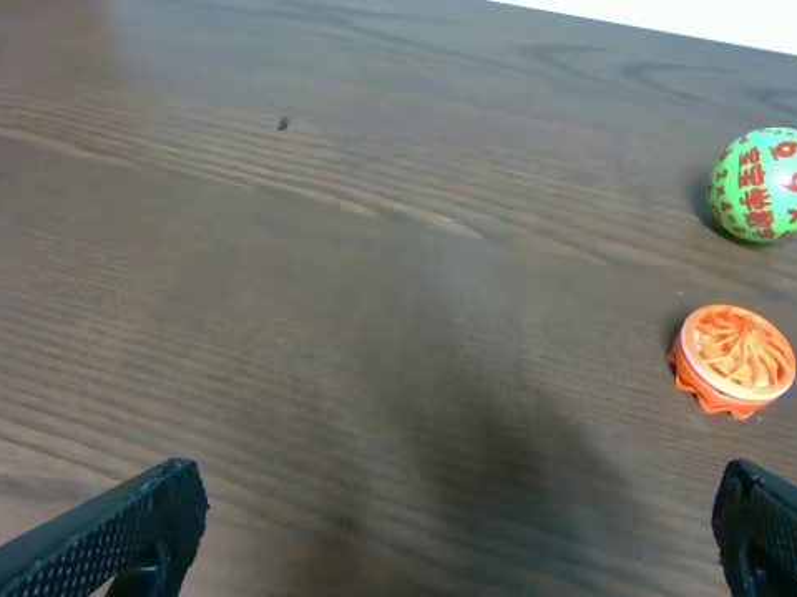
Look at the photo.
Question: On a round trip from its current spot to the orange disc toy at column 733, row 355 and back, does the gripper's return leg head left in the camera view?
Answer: yes

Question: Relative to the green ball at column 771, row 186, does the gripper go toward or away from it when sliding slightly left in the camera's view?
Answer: away from

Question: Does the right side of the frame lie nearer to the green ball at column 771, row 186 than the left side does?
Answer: yes

